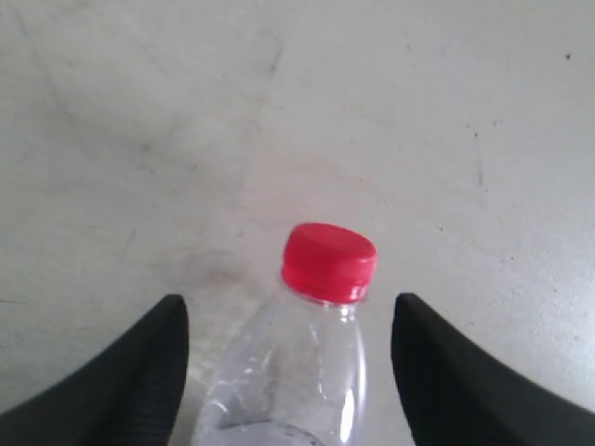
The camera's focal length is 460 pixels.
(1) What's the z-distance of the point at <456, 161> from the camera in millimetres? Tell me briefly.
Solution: Approximately 205 mm.
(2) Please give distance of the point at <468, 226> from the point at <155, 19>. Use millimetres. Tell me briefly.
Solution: approx 159 mm
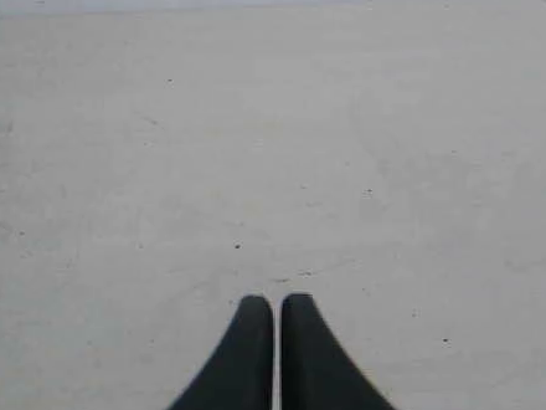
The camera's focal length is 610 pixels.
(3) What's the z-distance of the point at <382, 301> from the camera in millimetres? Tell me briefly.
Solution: Approximately 337 mm.
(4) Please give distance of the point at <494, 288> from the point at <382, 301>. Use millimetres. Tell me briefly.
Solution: approx 63 mm
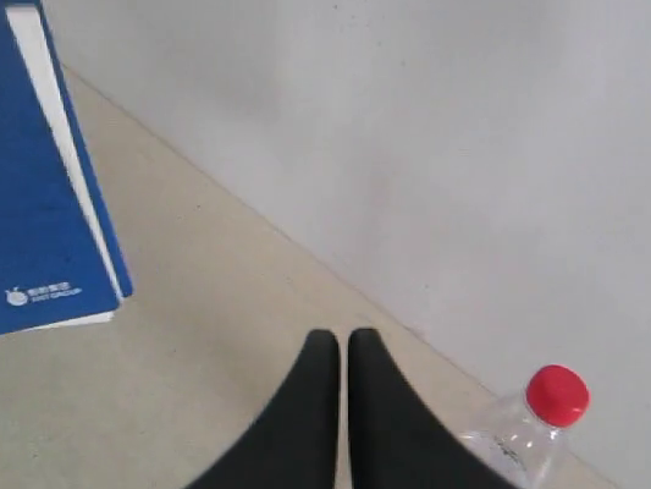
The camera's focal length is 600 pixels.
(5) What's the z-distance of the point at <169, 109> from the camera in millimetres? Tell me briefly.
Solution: Approximately 800 mm.
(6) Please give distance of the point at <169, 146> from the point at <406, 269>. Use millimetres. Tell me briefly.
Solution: approx 396 mm
